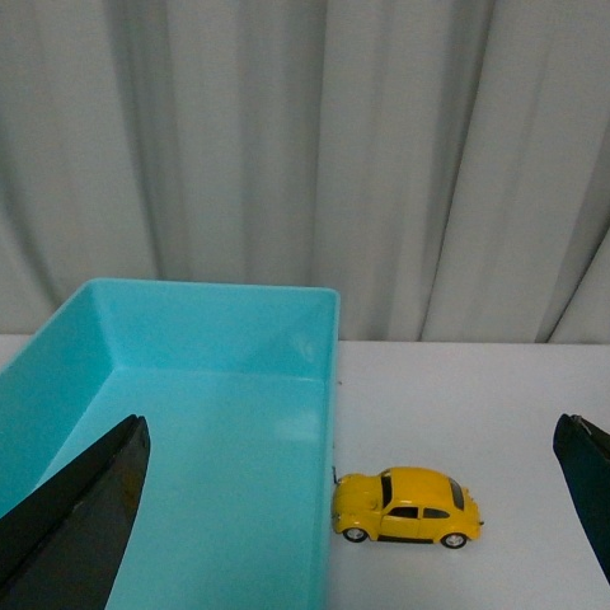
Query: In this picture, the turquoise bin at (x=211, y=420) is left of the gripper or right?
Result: left
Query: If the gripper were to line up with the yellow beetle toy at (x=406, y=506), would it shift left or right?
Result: right
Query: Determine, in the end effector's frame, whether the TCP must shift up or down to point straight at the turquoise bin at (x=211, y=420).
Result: down
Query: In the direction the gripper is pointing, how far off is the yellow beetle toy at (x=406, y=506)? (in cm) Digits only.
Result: 15.5
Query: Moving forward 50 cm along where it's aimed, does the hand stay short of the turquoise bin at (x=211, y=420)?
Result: no
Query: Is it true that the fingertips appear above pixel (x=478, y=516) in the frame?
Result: yes
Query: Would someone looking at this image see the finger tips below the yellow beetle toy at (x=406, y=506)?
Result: no
